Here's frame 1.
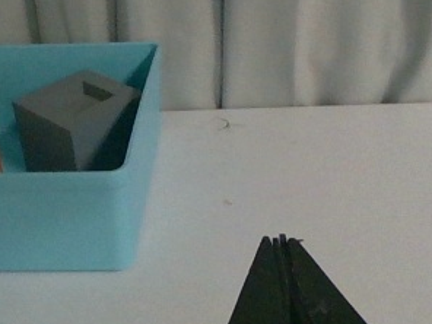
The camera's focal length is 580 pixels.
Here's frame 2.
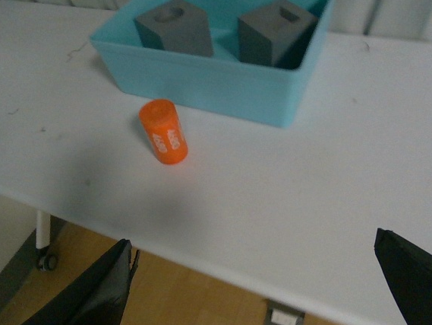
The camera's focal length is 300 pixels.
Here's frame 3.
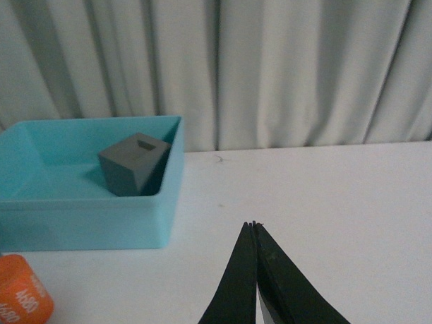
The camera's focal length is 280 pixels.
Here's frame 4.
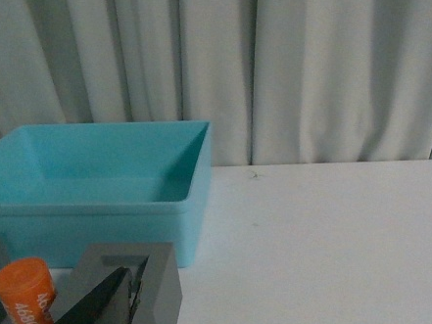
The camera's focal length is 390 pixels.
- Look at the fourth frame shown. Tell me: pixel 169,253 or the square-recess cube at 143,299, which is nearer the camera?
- the square-recess cube at 143,299
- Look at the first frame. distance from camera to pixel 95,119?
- 51.3 centimetres
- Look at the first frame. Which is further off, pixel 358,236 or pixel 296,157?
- pixel 296,157
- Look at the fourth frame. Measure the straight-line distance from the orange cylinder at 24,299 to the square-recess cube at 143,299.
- 11.7 centimetres
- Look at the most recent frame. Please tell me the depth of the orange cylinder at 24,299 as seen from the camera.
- 36.1 centimetres
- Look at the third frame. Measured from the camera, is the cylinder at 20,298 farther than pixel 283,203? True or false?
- false
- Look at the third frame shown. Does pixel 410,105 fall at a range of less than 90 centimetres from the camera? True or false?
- true
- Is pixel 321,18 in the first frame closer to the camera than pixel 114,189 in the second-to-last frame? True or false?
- false
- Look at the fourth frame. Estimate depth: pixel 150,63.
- 60.6 centimetres
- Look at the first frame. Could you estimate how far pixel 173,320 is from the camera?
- 43.6 centimetres
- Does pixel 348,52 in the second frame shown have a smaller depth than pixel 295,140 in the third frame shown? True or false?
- true
